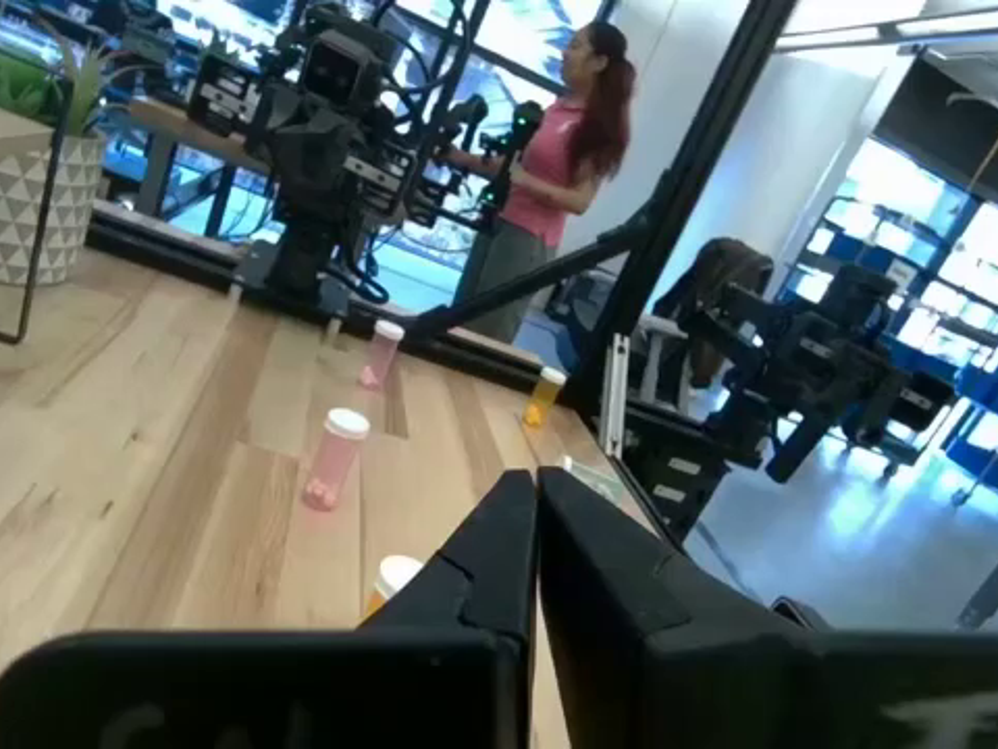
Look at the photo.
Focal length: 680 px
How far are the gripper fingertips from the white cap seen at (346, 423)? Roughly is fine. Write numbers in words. Thirty-one centimetres.
